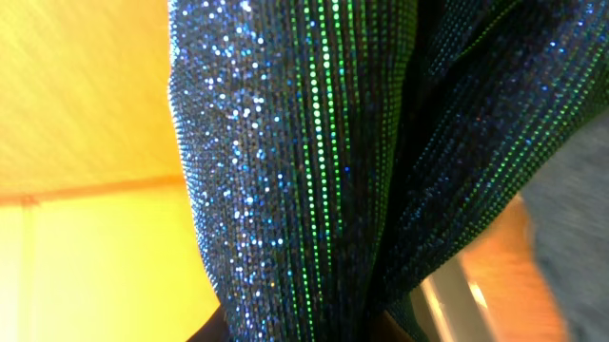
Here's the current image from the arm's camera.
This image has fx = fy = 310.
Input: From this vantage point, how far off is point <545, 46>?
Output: 6.0 centimeters.
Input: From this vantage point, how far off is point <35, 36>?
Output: 38.8 centimeters.
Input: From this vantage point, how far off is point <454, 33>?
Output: 6.3 centimeters.
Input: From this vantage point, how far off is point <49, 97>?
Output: 47.4 centimeters.
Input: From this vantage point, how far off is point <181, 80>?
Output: 6.3 centimeters.
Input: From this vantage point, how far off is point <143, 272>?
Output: 70.7 centimeters.
